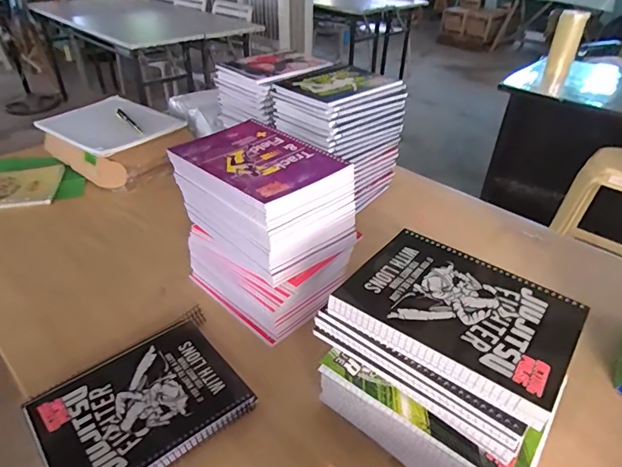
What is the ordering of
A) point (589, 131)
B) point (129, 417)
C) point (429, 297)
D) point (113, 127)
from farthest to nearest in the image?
point (589, 131) > point (113, 127) > point (129, 417) > point (429, 297)

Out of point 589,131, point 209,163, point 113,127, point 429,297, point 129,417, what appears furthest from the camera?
point 589,131

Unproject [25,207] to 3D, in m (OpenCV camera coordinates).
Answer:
(-0.580, -0.053, 0.896)

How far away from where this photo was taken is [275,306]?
574 mm

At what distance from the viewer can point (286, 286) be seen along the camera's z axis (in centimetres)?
54.8

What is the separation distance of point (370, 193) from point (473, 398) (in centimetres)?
61.6

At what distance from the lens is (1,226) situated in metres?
0.90

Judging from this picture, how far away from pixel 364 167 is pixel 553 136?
6.072 feet

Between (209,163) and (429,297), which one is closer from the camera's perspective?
(429,297)

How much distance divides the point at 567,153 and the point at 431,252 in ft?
7.23

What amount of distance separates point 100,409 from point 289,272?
0.839 ft

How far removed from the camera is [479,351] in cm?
36.3

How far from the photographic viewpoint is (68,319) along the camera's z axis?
3.134ft

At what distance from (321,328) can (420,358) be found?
4.01 inches

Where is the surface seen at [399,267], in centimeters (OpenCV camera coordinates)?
(9.1, 3.4, 45.1)

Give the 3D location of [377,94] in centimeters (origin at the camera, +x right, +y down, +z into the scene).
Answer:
(12.2, -25.5, 80.8)

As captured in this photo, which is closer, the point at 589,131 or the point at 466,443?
the point at 466,443

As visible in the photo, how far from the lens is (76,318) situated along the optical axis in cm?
96.1

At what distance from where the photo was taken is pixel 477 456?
366mm

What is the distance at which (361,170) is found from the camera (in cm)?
86.9

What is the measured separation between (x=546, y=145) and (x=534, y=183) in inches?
8.84

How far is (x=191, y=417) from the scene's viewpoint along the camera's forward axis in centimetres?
47.3
